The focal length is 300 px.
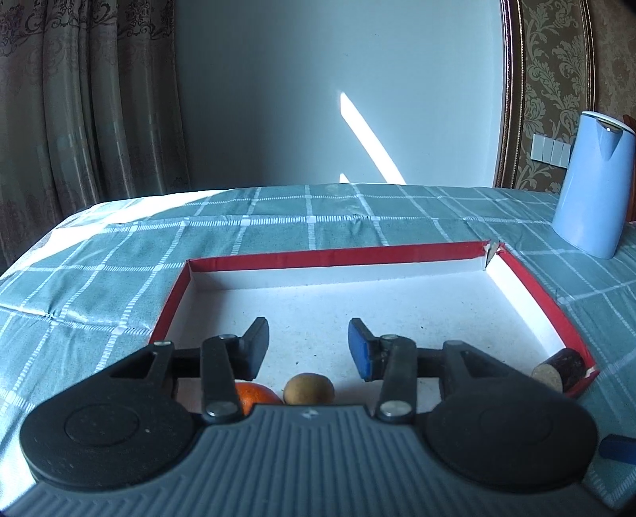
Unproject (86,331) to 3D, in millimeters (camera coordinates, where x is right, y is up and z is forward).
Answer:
(-211, -75, 214)

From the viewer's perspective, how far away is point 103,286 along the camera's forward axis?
0.908 ft

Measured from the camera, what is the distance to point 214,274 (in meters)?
0.268

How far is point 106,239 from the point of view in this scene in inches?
14.76

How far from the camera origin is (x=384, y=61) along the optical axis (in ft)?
2.725

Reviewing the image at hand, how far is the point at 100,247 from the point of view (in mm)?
355

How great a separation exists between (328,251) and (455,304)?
0.428 feet

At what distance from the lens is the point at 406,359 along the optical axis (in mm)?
82

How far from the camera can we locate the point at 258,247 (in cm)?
34.8

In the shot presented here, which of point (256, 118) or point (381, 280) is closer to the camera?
point (381, 280)

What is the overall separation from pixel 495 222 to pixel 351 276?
296 mm

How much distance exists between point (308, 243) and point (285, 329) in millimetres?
145

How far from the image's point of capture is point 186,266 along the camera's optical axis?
255 millimetres

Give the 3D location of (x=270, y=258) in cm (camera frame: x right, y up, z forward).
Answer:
(-3.6, -0.6, 26.9)

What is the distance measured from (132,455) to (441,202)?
53.5 centimetres

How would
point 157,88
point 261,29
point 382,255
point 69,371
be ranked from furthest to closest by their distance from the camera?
point 157,88
point 261,29
point 382,255
point 69,371

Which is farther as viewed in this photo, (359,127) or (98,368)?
(359,127)

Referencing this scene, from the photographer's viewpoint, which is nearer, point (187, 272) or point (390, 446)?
point (390, 446)

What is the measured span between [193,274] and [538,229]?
1.690 ft

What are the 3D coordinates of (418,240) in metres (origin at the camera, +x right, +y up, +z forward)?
(0.138, 0.014, 0.360)

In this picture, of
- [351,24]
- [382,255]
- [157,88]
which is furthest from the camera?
[157,88]

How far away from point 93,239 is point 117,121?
588 mm

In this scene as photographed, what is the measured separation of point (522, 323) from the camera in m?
0.218
